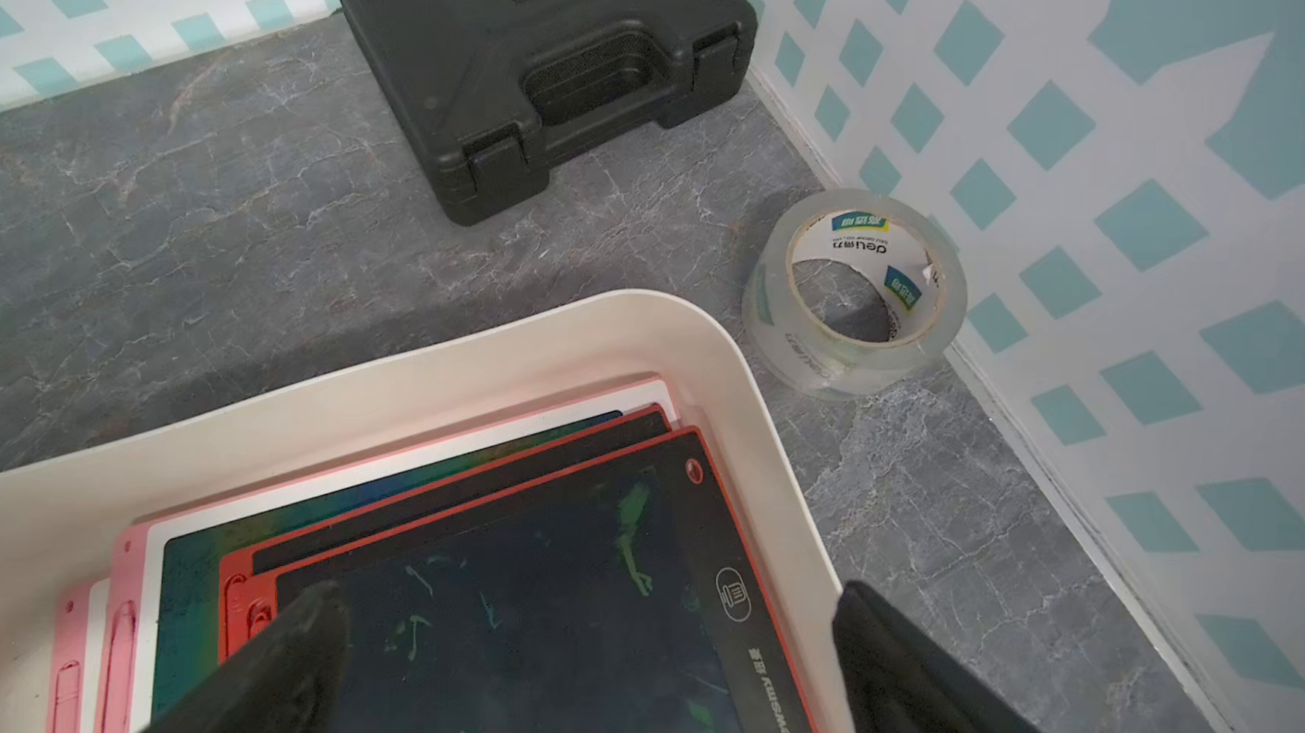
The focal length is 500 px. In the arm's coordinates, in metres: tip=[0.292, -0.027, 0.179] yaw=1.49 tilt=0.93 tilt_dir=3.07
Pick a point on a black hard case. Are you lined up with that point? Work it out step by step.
Black hard case: pixel (547, 27)
Spot straight below the gripper: (600, 617)
Error right in the picture ≈ -0.033 m
Error up in the picture ≈ 0.312 m
Picture right, in the arm's axes = (cos(yaw), sin(yaw)) = (cos(1.49), sin(1.49)) = (0.081, 0.997)
Picture up, in the arm's axes = (-sin(yaw), cos(yaw)) = (-0.997, 0.081)
Move = error right × picture right + error up × picture up = -0.033 × (0.081, 0.997) + 0.312 × (-0.997, 0.081) = (-0.314, -0.008) m
Goal = tip + move = (0.292, -0.027) + (-0.314, -0.008) = (-0.022, -0.035) m
Distance to move = √((-0.314)² + (-0.008)²) = 0.314 m
Lined up (within 0.02 m)? 0.314 ≥ 0.02, so no
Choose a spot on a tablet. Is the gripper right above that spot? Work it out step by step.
Tablet: pixel (571, 655)
Spot straight below the gripper: (600, 617)
Error right in the picture ≈ -0.013 m
Error up in the picture ≈ -0.014 m
Picture right, in the arm's axes = (cos(yaw), sin(yaw)) = (cos(1.49), sin(1.49)) = (0.081, 0.997)
Picture up, in the arm's axes = (-sin(yaw), cos(yaw)) = (-0.997, 0.081)
Move = error right × picture right + error up × picture up = -0.013 × (0.081, 0.997) + (-0.014) × (-0.997, 0.081) = (0.013, -0.014) m
Goal = tip + move = (0.292, -0.027) + (0.013, -0.014) = (0.305, -0.041) m
Distance to move = √(0.013² + (-0.014)²) = 0.019 m
Lined up (within 0.02 m)? 0.019 < 0.02, so yes
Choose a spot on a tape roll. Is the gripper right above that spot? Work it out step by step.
Tape roll: pixel (852, 227)
Spot straight below the gripper: (600, 617)
Error right in the picture ≈ 0.149 m
Error up in the picture ≈ 0.192 m
Picture right, in the arm's axes = (cos(yaw), sin(yaw)) = (cos(1.49), sin(1.49)) = (0.081, 0.997)
Picture up, in the arm's axes = (-sin(yaw), cos(yaw)) = (-0.997, 0.081)
Move = error right × picture right + error up × picture up = 0.149 × (0.081, 0.997) + 0.192 × (-0.997, 0.081) = (-0.179, 0.164) m
Goal = tip + move = (0.292, -0.027) + (-0.179, 0.164) = (0.113, 0.137) m
Distance to move = √((-0.179)² + 0.164²) = 0.243 m
Lined up (within 0.02 m)? 0.243 ≥ 0.02, so no
